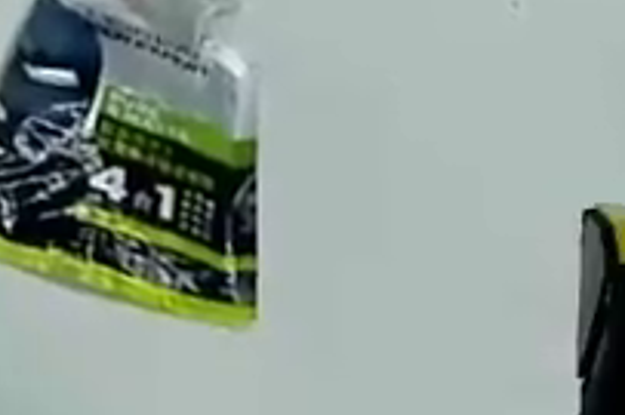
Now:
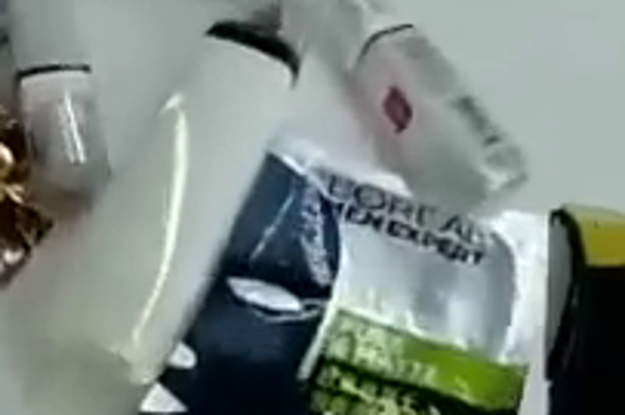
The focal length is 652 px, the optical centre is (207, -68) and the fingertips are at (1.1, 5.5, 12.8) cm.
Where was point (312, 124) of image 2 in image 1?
out of view
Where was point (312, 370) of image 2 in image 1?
[95, 122]
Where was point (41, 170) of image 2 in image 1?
out of view
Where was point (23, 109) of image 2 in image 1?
out of view
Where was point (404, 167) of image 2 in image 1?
[142, 10]
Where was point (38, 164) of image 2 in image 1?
out of view
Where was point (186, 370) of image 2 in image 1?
[0, 120]
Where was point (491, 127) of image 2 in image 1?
out of view
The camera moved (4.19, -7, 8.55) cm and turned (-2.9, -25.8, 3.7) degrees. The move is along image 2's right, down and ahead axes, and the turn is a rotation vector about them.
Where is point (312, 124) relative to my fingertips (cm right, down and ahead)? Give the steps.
In image 1: out of view, so can't triangulate
Depth by eye ≈ 24.9 cm
Right of the camera ≈ 4.2 cm
Down from the camera ≈ 7.6 cm
Offset = (right, down, depth) - fingertips = (4.2, 7.6, 24.9) - (1.1, 5.5, 12.8) = (3.1, 2.1, 12.1) cm
Is that point where the fingertips would close? no
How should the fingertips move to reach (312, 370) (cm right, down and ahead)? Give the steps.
In image 1: (95, 122)
Lens distortion: too large to triangulate
Depth by eye ≈ 16.4 cm
Right of the camera ≈ 3.2 cm
Down from the camera ≈ 13.4 cm
Offset = (right, down, depth) - fingertips = (3.2, 13.4, 16.4) - (1.1, 5.5, 12.8) = (2.1, 7.9, 3.6) cm
Is that point where the fingertips would close? no
